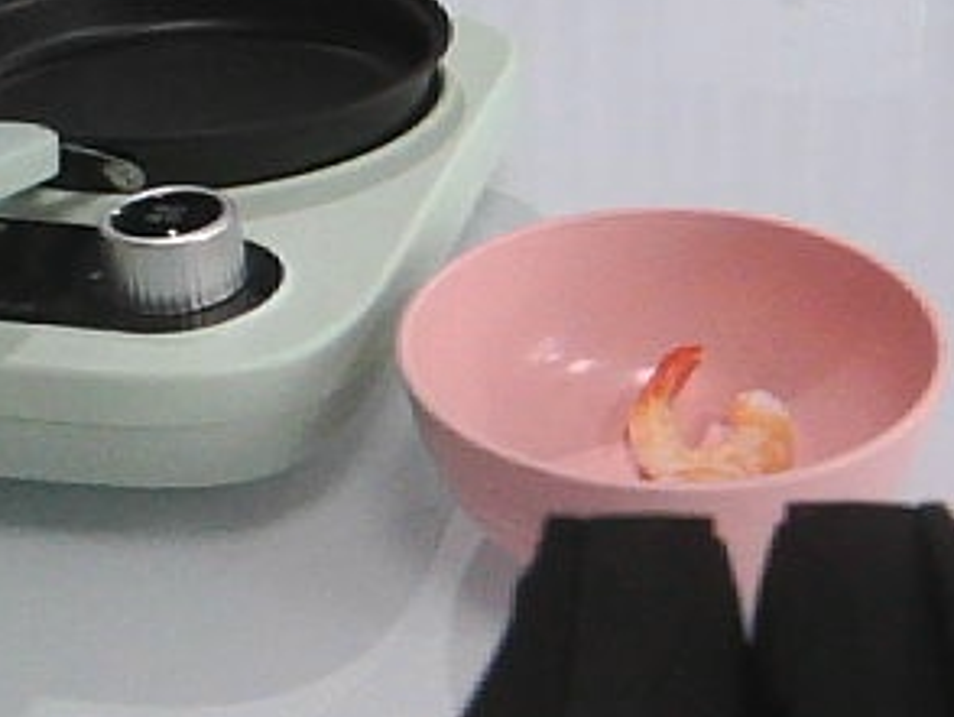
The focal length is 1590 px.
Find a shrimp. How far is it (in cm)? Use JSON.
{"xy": [754, 442], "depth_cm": 41.6}
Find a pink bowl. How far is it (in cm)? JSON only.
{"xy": [530, 345], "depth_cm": 42.4}
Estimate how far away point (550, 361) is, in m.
0.43
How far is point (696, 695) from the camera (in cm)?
9.1
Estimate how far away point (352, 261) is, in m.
0.41
